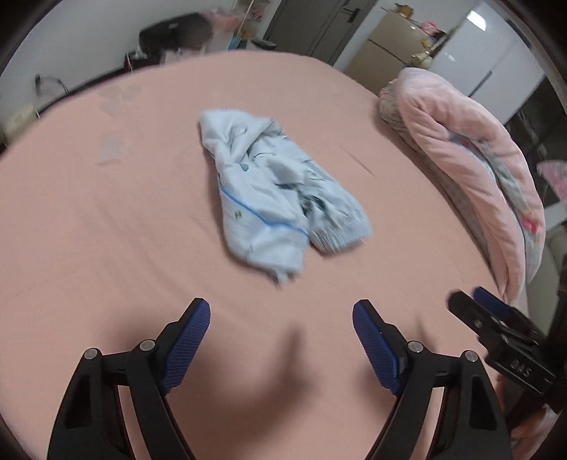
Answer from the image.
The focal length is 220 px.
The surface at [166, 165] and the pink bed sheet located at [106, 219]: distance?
Approximately 93 mm.
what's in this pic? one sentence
A crumpled light blue cloth lies on a pink sheet, with black gripper fingers in the foreground.
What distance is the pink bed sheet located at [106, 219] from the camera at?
I'd say 157 mm.
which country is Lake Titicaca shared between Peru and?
Bolivia
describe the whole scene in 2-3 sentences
A wrist camera looks over a bed-like surface covered in a smooth pink sheet, with a crumpled pale blue cloth near the middle. Dark gripper jaws come in from the bottom edge, and part of another black device labeled DYNAMIXEL shows at the right. A bunched pink quilt sits along the right side, with a blurry room behind.
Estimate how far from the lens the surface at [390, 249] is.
296 mm.
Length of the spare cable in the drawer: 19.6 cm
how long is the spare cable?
19.6 cm
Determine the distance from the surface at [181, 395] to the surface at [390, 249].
312 mm
